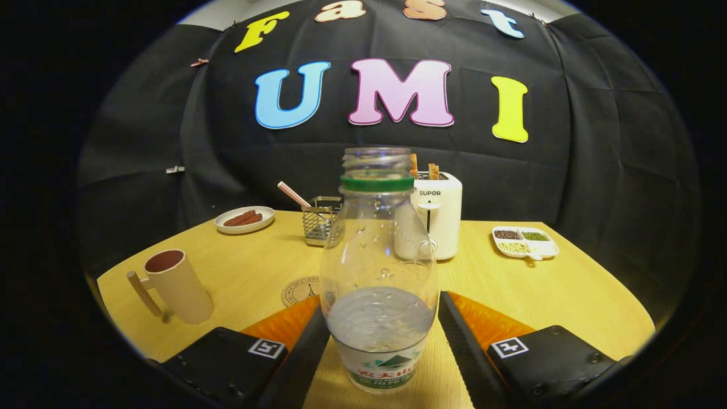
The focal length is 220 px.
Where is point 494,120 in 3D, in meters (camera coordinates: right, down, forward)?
(0.444, -0.346, 0.601)

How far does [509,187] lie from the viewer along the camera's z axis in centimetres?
64.5

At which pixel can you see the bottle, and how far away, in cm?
(379, 275), 9.7 cm

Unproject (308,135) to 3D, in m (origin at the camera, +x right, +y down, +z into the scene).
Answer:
(-0.202, -0.281, 0.723)

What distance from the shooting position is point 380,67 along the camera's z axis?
0.625 metres

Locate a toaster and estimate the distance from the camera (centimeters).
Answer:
(437, 212), 35.6 centimeters

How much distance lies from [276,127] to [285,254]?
1.895 ft

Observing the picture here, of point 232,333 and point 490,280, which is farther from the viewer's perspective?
point 490,280

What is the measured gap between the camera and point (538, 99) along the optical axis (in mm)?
538

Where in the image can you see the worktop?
(577, 295)

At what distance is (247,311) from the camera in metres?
0.238

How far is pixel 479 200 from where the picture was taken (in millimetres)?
675

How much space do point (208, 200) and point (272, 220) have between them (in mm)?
621

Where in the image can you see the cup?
[173, 287]

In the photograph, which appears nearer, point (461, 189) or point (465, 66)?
point (461, 189)

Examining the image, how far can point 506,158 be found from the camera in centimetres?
62.3

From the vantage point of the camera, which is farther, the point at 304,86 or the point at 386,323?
the point at 304,86

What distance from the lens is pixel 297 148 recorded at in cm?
74.3

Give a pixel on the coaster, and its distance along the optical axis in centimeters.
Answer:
[300,290], 30.3 centimeters

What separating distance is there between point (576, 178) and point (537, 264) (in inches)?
24.21

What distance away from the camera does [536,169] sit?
1.998 feet

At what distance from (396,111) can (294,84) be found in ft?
1.388
